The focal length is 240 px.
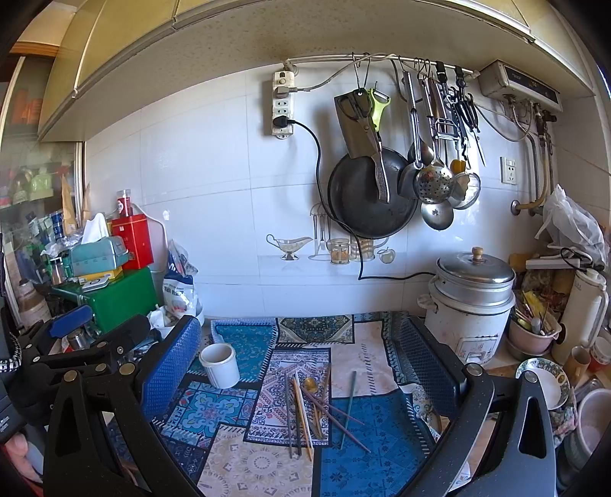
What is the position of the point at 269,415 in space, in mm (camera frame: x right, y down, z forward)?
(-66, 359, 427)

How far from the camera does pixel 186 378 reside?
529 millimetres

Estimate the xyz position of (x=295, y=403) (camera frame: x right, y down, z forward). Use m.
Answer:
(-0.008, 0.345, 0.461)

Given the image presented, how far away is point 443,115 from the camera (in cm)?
41.8

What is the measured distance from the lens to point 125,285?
0.596 metres

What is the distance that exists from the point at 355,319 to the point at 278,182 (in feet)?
1.542

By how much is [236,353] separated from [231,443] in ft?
1.036

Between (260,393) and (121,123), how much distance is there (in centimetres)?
107.0

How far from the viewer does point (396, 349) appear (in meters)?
0.610

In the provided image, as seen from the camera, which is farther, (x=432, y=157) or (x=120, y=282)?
(x=120, y=282)

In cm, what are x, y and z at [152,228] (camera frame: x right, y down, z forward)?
(-52.9, -8.7, 73.3)

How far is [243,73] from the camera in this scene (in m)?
0.548

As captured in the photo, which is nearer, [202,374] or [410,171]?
[410,171]

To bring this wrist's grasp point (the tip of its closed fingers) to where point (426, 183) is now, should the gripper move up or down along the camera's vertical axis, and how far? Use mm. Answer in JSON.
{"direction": "up", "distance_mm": 203}

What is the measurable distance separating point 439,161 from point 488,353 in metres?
0.482

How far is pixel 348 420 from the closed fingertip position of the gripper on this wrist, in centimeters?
42.8

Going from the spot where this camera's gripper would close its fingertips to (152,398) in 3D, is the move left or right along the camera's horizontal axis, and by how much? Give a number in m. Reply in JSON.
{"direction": "left", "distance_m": 0.055}

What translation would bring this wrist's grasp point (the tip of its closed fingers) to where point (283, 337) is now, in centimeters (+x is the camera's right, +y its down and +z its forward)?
(-5.1, 23.7, 60.1)

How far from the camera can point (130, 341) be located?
4.60 inches

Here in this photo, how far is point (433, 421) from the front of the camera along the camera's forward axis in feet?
1.118

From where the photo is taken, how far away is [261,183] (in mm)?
641

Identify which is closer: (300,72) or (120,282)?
(300,72)

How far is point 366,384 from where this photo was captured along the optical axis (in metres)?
0.496

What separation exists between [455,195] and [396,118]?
261 millimetres

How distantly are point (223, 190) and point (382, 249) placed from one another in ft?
1.629

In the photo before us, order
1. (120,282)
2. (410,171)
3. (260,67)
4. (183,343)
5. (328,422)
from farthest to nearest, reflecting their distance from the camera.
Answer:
(120,282)
(260,67)
(410,171)
(328,422)
(183,343)

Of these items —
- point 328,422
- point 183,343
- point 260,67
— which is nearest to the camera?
point 183,343
